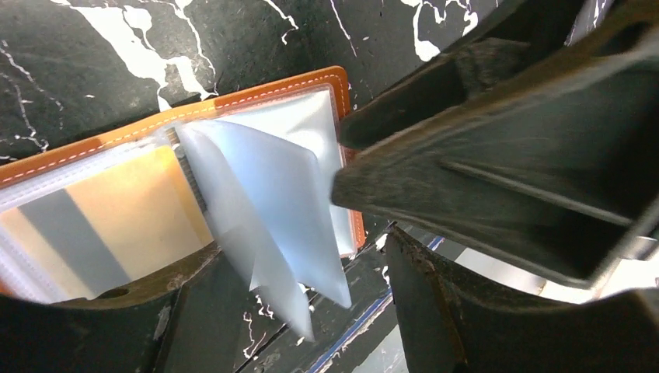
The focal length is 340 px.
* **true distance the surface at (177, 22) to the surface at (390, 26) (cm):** 11
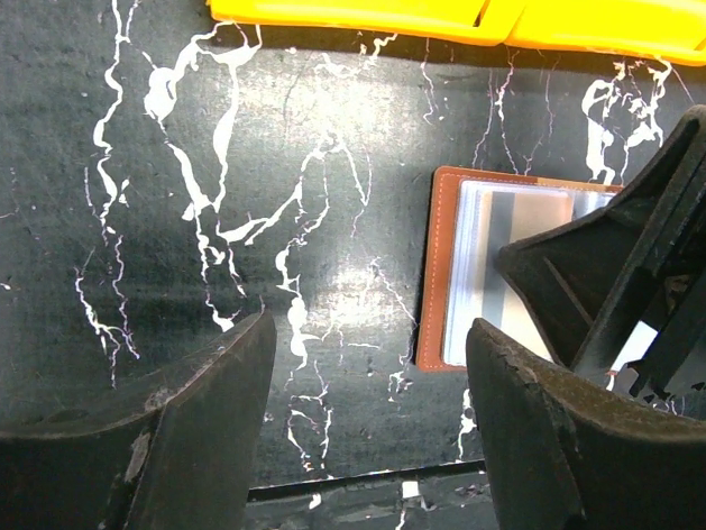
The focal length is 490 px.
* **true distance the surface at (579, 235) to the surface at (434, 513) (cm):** 19
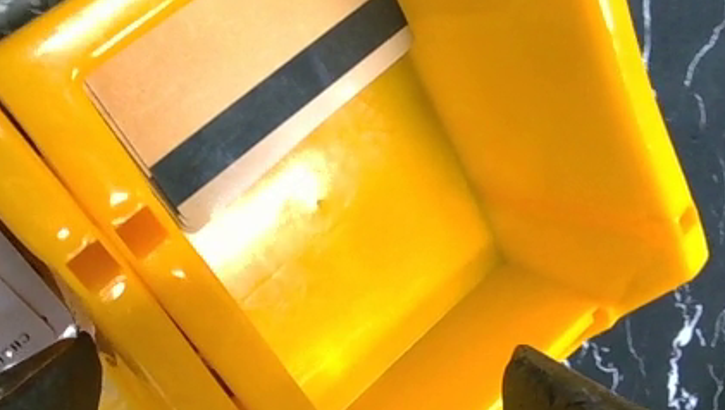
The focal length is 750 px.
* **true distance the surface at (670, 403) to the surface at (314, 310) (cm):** 21
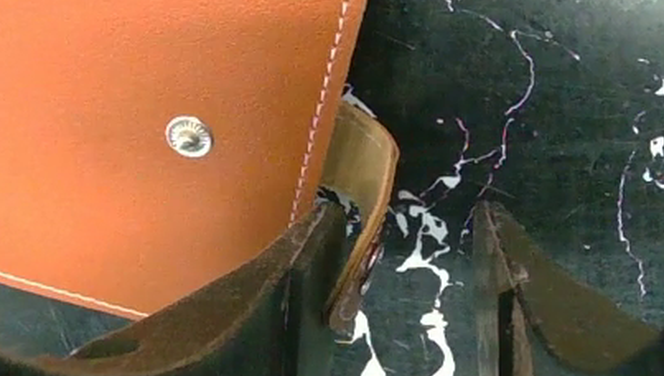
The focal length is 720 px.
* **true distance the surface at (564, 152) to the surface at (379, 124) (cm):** 4
